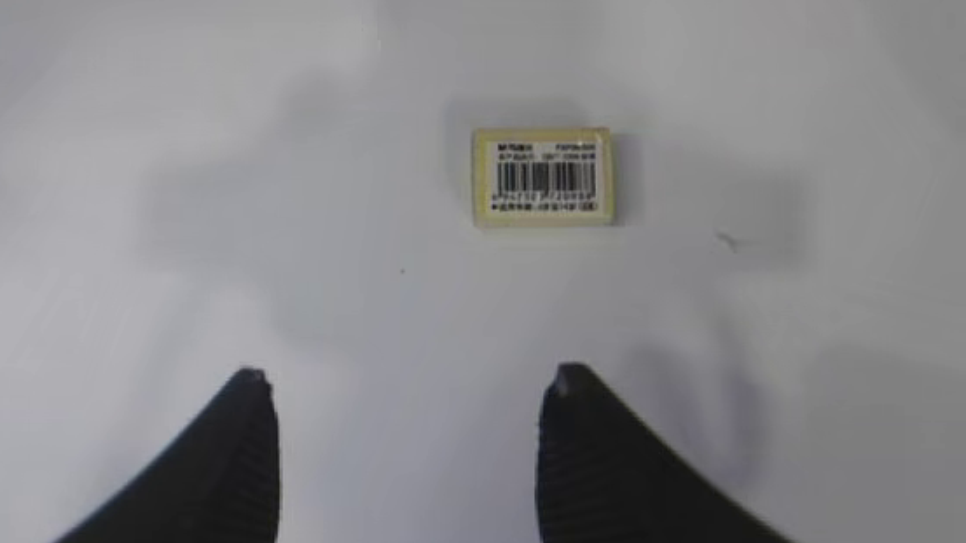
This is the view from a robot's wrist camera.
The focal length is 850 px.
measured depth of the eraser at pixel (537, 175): 0.200 m
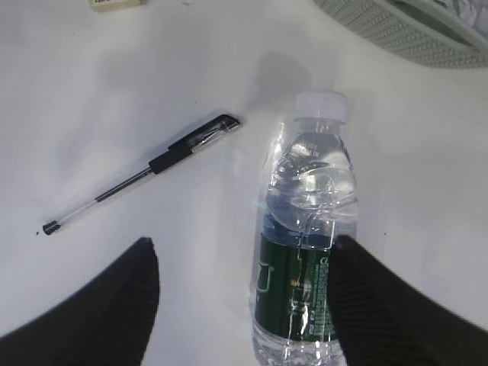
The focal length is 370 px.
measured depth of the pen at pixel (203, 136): 0.259 m
